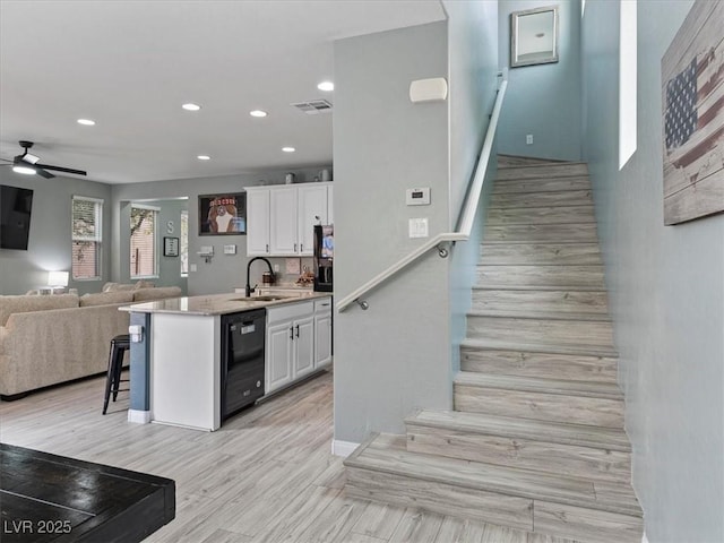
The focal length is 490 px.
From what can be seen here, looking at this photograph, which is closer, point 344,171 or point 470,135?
point 344,171

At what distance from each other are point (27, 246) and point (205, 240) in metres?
2.51

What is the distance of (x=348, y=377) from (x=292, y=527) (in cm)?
95

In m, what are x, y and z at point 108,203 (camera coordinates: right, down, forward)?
(-4.46, -1.20, 8.54)

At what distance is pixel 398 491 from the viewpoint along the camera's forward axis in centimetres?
244

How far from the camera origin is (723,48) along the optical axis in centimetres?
110

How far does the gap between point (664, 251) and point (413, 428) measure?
1.55 metres

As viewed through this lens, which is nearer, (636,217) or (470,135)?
(636,217)

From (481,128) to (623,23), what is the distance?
1559mm

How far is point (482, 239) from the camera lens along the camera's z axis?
4.21 m

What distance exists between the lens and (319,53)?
3215 millimetres

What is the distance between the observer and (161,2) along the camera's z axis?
2.57m

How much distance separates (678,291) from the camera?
154 centimetres

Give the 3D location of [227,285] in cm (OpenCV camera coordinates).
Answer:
(-215, 23, 781)

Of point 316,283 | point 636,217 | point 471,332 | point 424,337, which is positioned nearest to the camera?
point 636,217

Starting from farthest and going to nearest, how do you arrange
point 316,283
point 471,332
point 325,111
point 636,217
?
point 316,283 → point 325,111 → point 471,332 → point 636,217

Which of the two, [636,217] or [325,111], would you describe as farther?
[325,111]

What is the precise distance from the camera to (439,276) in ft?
9.18

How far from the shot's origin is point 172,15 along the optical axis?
269 centimetres

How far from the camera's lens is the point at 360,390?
117 inches

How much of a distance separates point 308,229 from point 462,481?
4930 mm

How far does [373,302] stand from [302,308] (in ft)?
6.57

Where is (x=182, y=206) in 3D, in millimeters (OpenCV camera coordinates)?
(-3841, -1393, 10414)
